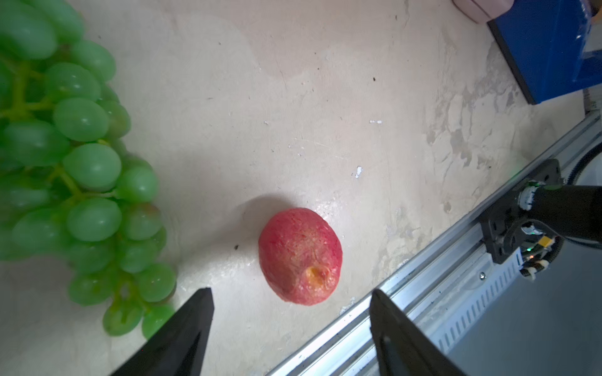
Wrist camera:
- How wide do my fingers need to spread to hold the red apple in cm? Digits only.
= 5.4
